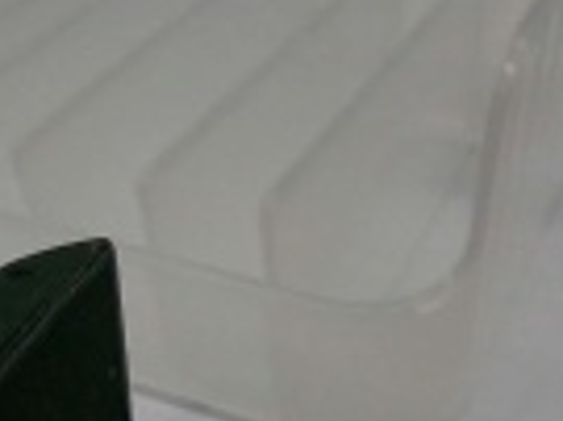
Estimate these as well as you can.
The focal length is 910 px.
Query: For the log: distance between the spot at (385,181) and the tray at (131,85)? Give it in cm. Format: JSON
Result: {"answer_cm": 6.0}
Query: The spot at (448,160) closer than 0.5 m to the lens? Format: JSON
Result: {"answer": true}
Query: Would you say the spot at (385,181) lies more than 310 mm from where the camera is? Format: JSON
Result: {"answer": false}
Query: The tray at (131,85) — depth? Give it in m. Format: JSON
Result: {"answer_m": 0.208}
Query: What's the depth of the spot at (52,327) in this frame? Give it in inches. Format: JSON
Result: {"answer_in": 3.4}
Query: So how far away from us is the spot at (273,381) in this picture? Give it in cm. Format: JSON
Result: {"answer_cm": 17.9}
